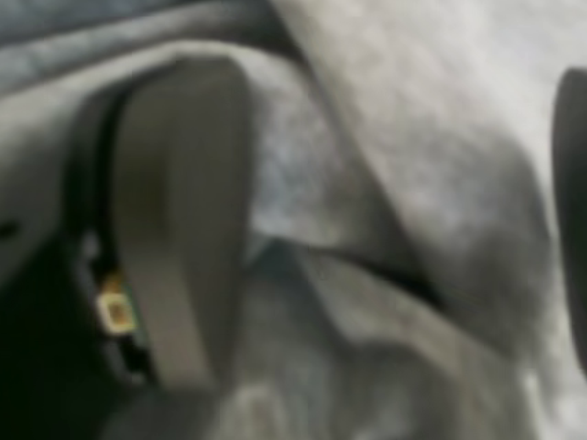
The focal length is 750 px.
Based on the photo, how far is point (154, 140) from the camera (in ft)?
0.286

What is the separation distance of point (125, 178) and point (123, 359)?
2.3 centimetres

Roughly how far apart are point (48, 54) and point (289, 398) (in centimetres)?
6.3

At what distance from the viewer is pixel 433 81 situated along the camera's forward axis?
0.419ft

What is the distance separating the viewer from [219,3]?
0.436 feet

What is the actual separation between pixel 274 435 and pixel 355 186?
3.7 cm

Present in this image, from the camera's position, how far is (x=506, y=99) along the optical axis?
0.441 feet

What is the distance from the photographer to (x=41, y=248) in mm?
82

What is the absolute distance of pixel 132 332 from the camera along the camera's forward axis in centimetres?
9.3

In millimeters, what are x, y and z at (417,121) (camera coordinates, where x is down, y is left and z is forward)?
(-16, -20, 121)

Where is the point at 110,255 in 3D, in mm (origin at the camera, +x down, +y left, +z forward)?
(4, 20, 88)

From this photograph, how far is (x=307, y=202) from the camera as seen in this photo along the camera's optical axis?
0.374 feet

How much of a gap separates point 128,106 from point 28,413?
34mm

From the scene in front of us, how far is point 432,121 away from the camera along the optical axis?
122 mm

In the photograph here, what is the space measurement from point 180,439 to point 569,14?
105 millimetres

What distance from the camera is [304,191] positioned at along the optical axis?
11.4 cm

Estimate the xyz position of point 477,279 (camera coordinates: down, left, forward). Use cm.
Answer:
(0.9, -2.8, 11.1)
